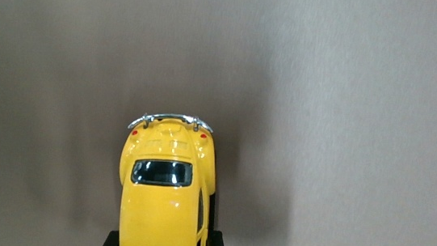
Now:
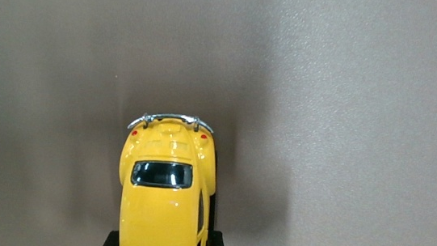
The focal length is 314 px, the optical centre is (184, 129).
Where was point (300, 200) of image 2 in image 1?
[319, 67]
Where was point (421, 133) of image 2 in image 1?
out of view
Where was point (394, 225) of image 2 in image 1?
[421, 93]
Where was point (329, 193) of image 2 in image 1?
[351, 59]
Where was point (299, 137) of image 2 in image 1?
out of view
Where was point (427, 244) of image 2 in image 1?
out of view
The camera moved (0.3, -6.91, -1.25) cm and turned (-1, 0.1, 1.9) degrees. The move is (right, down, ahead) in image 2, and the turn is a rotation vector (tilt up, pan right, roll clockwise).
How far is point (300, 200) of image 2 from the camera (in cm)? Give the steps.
Same point in image 1: (319, 67)
Lens distortion: small
Corrected for the turn = (319, 67) rotated by (1, -0.1, -1.9) degrees = (317, 57)
Disparity in y = 57 − 200 = -143 px
Pixels from centre = 57 − 129 = -72 px
Depth = (focal length × move down − pixels from centre × move ahead) ÷ disparity = (314 × (-6.91) − (-72) × (-1.25)) ÷ (-143) = (-2169.74 − 90) ÷ (-143) = -2259.74 ÷ (-143) = 15.8 cm
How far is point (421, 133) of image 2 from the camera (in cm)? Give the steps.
Same point in image 1: out of view, so can't triangulate
Depth by eye ≈ 14.4 cm
